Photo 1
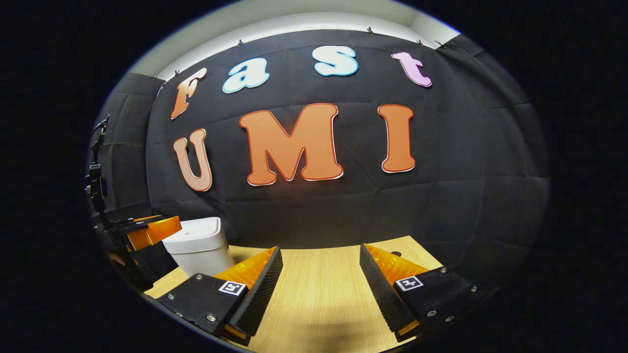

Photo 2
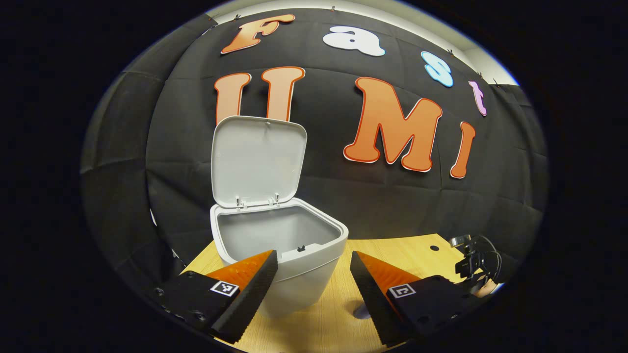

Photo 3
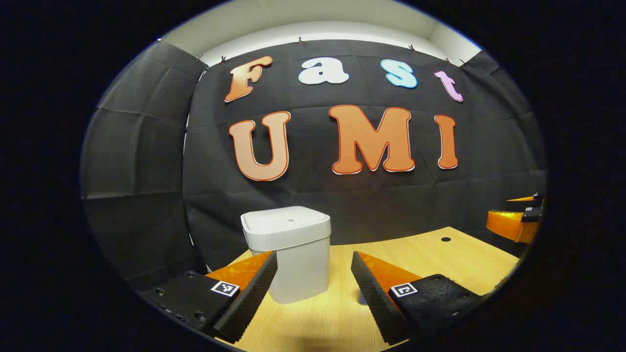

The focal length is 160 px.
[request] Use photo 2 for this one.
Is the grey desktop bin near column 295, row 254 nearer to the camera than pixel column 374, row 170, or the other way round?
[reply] the grey desktop bin near column 295, row 254
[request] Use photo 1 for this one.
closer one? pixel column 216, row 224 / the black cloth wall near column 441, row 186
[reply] pixel column 216, row 224
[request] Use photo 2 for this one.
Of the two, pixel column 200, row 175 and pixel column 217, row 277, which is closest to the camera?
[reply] pixel column 217, row 277
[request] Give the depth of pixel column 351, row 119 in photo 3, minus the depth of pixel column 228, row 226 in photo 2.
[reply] 126 mm
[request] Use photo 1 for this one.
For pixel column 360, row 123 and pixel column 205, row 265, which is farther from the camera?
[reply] pixel column 360, row 123
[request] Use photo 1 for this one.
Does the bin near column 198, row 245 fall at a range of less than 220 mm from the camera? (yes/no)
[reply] no
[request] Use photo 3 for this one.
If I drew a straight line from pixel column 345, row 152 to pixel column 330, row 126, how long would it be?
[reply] about 96 mm
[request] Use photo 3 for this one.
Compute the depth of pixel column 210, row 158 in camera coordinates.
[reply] about 491 mm
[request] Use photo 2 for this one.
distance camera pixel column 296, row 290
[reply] about 199 mm
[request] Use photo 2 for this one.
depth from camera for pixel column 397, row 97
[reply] about 391 mm
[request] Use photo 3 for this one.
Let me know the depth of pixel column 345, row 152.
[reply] about 441 mm
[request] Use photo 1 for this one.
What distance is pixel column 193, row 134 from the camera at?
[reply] about 564 mm
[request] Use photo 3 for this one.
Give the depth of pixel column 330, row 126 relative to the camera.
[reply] about 435 mm
